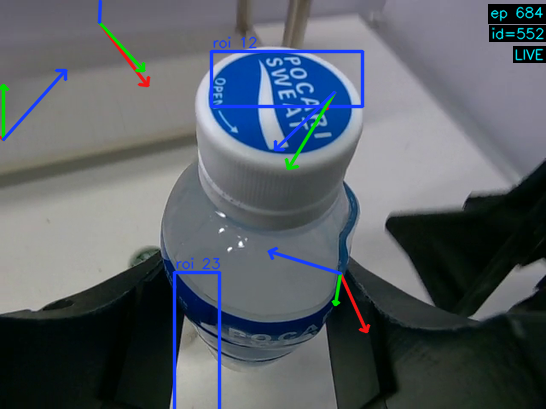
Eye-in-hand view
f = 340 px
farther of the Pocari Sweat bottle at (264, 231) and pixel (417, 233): pixel (417, 233)
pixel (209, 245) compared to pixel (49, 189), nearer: pixel (209, 245)
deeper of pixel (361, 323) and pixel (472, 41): pixel (472, 41)
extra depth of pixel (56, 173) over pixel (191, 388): 0.103 metres
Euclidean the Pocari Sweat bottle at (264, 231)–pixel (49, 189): 0.440 metres
